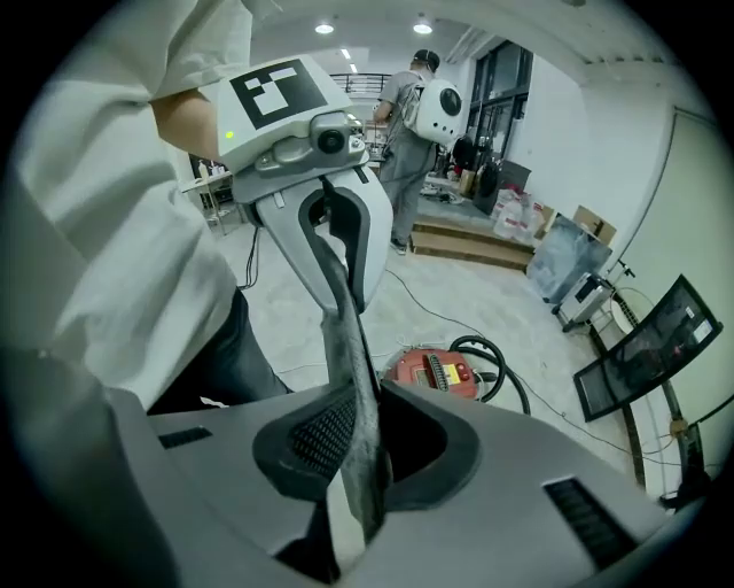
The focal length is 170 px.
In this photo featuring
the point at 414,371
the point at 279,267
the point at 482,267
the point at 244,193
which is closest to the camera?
the point at 244,193

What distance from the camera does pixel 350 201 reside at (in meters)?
0.124

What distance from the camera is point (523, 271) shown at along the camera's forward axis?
5.587ft

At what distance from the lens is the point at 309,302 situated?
1.212 metres

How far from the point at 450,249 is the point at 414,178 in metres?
0.828

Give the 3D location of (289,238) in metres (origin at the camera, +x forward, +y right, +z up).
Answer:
(0.110, -0.057, 0.040)

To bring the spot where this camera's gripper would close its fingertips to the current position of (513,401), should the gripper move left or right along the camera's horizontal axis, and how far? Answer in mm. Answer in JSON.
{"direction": "right", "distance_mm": 850}

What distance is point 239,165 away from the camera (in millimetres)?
89

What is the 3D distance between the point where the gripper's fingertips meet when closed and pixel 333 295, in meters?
0.059

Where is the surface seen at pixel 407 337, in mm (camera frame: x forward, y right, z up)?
(1073, 231, -264)

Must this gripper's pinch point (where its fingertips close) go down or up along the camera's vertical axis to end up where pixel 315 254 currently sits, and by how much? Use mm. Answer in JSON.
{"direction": "up", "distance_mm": 82}

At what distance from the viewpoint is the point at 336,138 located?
9.5 centimetres

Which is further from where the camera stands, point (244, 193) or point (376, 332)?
point (376, 332)

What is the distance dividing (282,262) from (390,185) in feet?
3.836

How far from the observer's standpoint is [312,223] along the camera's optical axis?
0.138 metres

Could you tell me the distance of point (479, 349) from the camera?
3.217 feet

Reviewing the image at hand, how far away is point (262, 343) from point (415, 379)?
3.135 ft

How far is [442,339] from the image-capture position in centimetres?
106.7

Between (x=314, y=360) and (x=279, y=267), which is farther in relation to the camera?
(x=279, y=267)

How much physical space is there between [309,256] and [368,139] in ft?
12.791

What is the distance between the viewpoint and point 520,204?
63.34 inches

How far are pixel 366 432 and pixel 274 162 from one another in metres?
0.179

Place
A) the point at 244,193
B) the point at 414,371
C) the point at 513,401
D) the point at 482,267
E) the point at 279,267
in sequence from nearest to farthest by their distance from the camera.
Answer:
the point at 244,193 → the point at 414,371 → the point at 513,401 → the point at 279,267 → the point at 482,267

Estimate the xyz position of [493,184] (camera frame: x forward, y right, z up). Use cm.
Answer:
(194.7, 178.1, 162.7)

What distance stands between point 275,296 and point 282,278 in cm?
21.1

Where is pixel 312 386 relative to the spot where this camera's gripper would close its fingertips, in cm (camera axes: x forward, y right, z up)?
(72.3, -30.6, -42.8)
